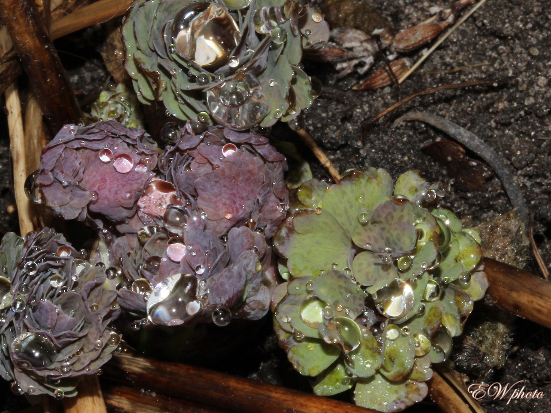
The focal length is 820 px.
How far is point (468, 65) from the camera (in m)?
0.099
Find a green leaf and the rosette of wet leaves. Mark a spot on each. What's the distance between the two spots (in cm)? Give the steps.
Green leaf: pixel (315, 244), depth ≈ 8.1 cm
Rosette of wet leaves: pixel (374, 286), depth ≈ 7.7 cm
Offset across the image ≈ 0.6 cm
Depth offset = 8.1 - 7.7 = 0.4 cm
Distance = sqrt(offset across the image^2 + depth offset^2) = sqrt(0.6^2 + 0.4^2) = 0.7 cm
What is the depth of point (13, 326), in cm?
7.4
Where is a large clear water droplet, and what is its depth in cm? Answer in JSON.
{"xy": [205, 33], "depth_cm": 7.7}
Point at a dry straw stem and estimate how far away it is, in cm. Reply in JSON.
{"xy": [16, 141], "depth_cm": 9.3}
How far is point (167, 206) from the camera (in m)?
0.079
